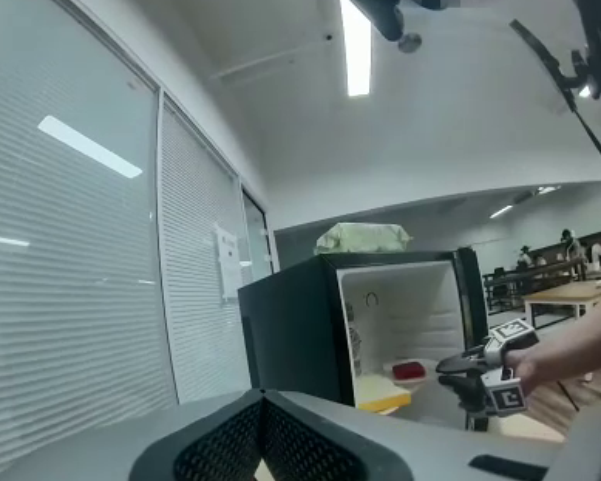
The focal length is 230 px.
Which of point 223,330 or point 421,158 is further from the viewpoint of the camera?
point 421,158

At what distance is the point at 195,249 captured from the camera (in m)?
1.144

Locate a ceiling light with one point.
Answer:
(353, 25)

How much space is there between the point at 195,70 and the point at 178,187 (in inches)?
49.89

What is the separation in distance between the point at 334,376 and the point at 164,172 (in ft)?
3.766

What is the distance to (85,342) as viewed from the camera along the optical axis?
42.8cm

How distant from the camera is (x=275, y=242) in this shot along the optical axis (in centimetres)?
336.7

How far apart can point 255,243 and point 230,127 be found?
1237 mm

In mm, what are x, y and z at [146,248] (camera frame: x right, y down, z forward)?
(-583, 15, 772)

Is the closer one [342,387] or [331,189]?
[342,387]

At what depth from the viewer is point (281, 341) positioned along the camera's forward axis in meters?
0.374

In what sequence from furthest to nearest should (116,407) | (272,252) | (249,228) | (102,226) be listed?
1. (272,252)
2. (249,228)
3. (102,226)
4. (116,407)

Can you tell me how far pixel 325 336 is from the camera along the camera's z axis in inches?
11.29

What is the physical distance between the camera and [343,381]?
0.864 ft

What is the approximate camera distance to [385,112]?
10.307 feet

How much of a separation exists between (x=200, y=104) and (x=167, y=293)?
151.8cm

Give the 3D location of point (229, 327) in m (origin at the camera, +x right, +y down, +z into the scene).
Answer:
(-0.419, 0.517, 1.286)

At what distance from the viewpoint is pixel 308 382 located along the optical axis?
30.8 centimetres

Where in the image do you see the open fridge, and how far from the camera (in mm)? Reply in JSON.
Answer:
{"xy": [291, 327], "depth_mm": 351}
